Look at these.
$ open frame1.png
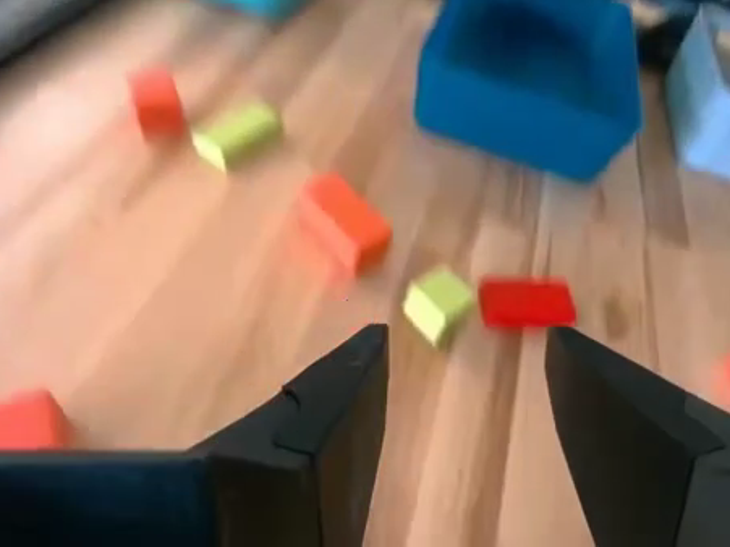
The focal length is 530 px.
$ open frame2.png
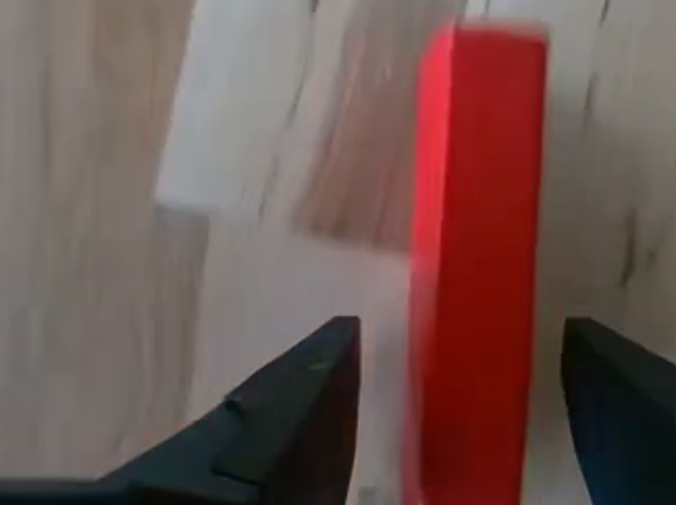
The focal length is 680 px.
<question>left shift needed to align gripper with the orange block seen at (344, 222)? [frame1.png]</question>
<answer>yes</answer>
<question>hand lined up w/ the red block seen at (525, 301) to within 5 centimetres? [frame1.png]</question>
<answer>no</answer>
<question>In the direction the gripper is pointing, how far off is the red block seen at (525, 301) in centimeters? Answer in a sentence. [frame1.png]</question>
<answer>Projected onto the approach axis, the distance from the fingertips to the red block seen at (525, 301) comes to 21.3 centimetres.</answer>
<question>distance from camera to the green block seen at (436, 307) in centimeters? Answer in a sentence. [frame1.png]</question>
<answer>Looking through the camera, the green block seen at (436, 307) is about 29.9 centimetres away.</answer>
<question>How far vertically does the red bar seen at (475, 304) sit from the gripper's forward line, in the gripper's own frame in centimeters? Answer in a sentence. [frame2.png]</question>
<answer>To line the gripper up with the red bar seen at (475, 304) in its own frame, it must move 1.8 centimetres up.</answer>
